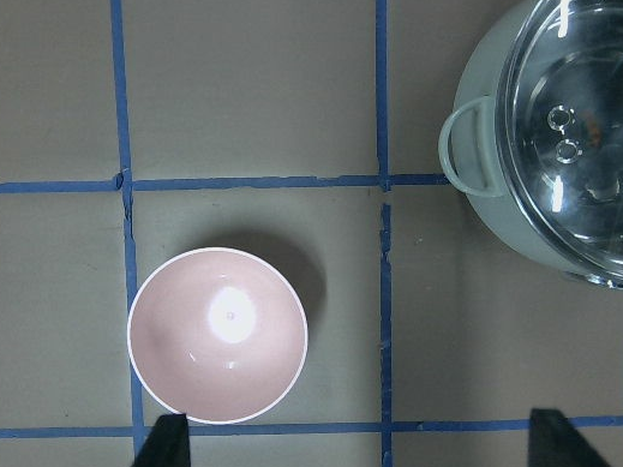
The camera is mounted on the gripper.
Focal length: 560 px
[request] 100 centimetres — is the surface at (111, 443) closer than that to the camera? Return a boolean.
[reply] True
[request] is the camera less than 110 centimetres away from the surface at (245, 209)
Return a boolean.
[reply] True
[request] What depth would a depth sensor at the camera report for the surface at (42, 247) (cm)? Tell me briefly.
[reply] Depth: 52.2 centimetres.
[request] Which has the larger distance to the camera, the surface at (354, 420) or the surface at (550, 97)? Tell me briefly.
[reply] The more distant is the surface at (354, 420).
